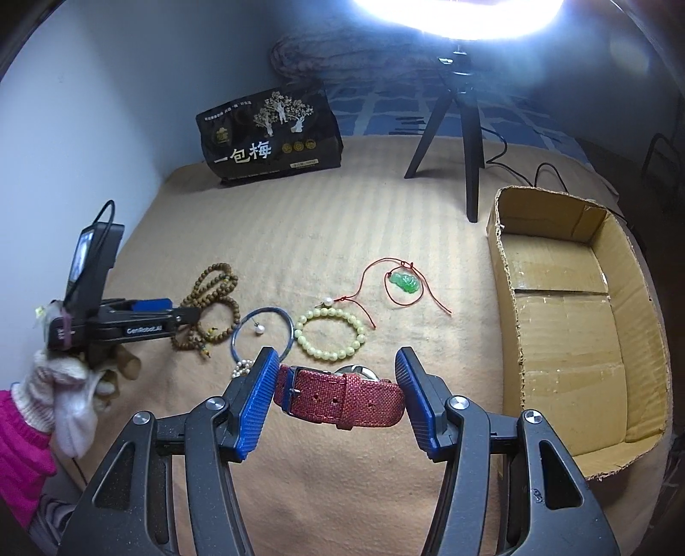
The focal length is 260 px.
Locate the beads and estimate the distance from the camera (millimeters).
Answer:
(214, 295), 293 millimeters

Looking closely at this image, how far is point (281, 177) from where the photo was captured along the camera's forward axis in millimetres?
422

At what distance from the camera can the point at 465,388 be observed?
0.18m

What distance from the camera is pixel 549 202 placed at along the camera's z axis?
0.20 m

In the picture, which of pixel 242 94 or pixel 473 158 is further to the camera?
pixel 242 94

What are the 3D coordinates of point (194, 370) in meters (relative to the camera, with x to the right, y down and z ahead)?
(-0.156, 0.095, 0.246)

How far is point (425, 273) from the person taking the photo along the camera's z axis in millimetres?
255

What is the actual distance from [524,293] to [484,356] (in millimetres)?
77

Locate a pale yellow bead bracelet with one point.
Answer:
(332, 334)

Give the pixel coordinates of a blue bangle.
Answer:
(262, 329)

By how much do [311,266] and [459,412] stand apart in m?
0.24

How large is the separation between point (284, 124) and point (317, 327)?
1.038ft

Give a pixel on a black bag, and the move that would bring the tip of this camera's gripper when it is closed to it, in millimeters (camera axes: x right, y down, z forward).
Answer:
[270, 137], offset (-110, -274, 240)

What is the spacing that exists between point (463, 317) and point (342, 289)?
0.12 metres

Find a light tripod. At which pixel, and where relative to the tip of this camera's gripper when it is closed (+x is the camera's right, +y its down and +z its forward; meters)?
[471, 135], offset (0.150, -0.204, 0.106)

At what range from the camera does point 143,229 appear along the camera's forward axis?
453mm

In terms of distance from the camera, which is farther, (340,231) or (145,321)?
(340,231)

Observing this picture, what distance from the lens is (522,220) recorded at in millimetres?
234

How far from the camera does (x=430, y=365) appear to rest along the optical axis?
0.665 ft

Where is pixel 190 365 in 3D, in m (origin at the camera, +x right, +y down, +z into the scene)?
(-0.163, 0.091, 0.250)

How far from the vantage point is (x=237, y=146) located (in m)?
0.38

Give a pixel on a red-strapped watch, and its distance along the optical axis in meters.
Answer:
(343,398), 0.092 meters

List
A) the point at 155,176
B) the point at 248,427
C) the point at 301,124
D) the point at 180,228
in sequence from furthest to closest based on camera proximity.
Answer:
1. the point at 155,176
2. the point at 180,228
3. the point at 301,124
4. the point at 248,427
